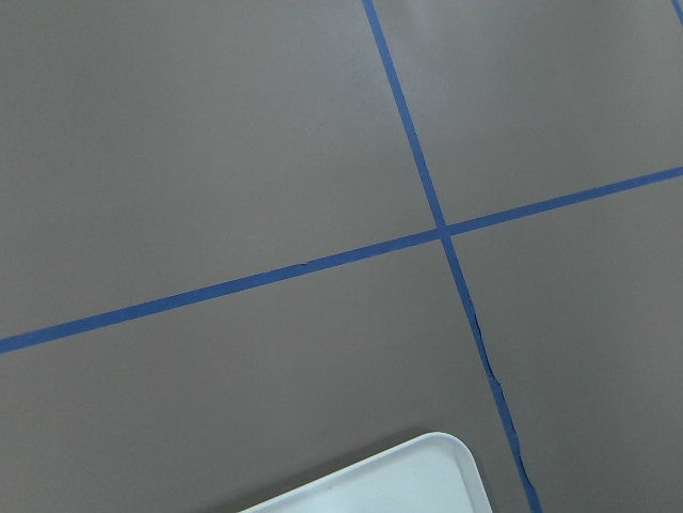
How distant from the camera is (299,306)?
41.3 cm

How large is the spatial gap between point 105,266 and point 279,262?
0.441ft

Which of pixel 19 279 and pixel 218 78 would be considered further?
pixel 218 78

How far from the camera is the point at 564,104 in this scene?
520 mm

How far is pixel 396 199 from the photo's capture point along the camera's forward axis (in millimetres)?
453

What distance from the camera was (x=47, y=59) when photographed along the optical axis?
0.406 m

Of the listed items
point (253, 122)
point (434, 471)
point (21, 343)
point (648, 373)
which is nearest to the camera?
point (21, 343)

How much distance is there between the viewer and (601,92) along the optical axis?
1.757 ft

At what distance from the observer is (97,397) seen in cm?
36.4

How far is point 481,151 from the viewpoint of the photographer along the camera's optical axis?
0.485m

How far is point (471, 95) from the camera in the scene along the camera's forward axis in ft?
1.626

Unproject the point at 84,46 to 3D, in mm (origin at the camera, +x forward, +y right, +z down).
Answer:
(416, -216, -179)

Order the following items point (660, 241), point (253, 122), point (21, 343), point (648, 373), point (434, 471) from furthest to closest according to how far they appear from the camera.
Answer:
1. point (660, 241)
2. point (648, 373)
3. point (253, 122)
4. point (434, 471)
5. point (21, 343)

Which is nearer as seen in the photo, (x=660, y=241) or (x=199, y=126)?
(x=199, y=126)

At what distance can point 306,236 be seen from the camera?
0.426 meters

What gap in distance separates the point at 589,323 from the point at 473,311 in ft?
0.396

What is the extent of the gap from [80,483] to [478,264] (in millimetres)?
364

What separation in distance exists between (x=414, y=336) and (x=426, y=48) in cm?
28.4

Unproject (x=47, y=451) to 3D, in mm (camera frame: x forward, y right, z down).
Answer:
(350, -208, 136)

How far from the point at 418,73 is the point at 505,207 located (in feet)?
0.513

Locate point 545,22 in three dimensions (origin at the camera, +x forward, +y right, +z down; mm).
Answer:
(538, 221, -257)

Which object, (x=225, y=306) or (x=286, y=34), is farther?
(x=286, y=34)

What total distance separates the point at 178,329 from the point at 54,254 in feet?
0.356
